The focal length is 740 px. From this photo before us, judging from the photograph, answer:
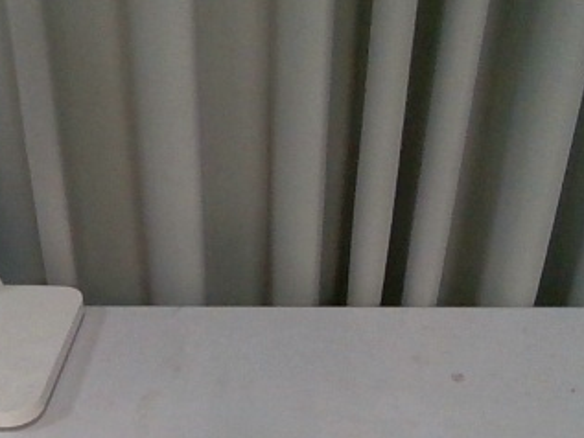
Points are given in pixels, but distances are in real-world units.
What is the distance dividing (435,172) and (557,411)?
0.189m

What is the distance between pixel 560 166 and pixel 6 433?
1.401 ft

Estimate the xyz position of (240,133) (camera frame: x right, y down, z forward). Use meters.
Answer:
(-0.040, -0.064, 0.564)

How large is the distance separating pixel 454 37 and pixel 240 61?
147mm

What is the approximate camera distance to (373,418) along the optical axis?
1.497 ft

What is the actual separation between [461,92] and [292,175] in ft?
0.429

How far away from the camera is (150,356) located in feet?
1.680

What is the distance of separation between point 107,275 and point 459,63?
1.040ft

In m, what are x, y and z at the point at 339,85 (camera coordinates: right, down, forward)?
(0.033, -0.095, 0.552)

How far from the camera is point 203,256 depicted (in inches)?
23.36

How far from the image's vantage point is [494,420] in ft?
1.513

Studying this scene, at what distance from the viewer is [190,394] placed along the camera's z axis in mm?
471

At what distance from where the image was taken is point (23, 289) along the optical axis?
1.830 feet

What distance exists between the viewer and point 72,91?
0.548m

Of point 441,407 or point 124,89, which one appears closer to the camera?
point 441,407

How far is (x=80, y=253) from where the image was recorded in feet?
1.957

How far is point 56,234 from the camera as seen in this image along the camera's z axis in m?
0.572

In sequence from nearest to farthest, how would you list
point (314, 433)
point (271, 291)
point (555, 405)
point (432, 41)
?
point (314, 433)
point (555, 405)
point (432, 41)
point (271, 291)

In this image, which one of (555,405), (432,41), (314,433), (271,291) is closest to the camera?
(314,433)

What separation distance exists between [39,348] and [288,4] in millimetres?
289

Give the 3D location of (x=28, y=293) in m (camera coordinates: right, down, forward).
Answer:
(-0.206, 0.058, 0.553)

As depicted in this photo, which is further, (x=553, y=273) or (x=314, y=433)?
(x=553, y=273)
